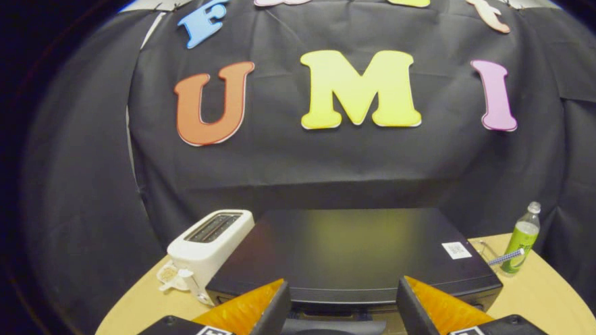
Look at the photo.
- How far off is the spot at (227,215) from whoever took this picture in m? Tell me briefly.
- 0.464 metres from the camera.
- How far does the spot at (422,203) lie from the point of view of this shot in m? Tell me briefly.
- About 0.560 metres from the camera.
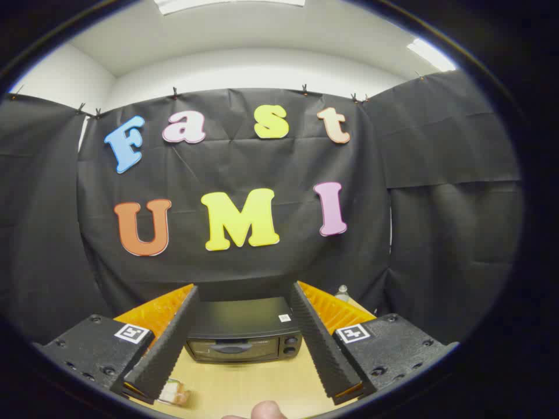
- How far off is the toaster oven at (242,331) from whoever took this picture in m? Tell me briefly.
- 0.399 metres from the camera.
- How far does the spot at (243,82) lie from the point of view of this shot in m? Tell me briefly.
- About 1.006 metres from the camera.
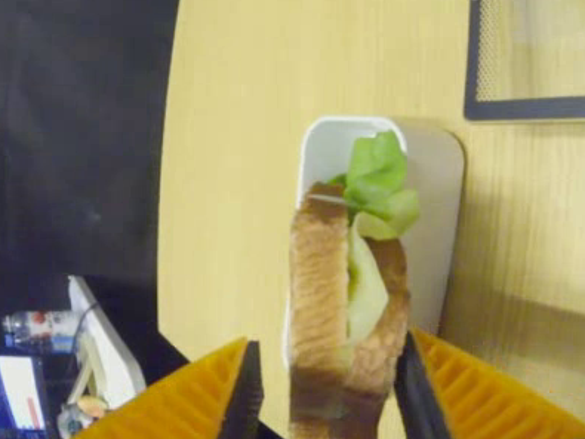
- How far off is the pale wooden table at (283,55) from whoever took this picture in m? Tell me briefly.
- 0.318 metres from the camera.
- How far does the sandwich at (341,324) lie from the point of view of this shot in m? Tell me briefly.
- About 0.123 metres from the camera.
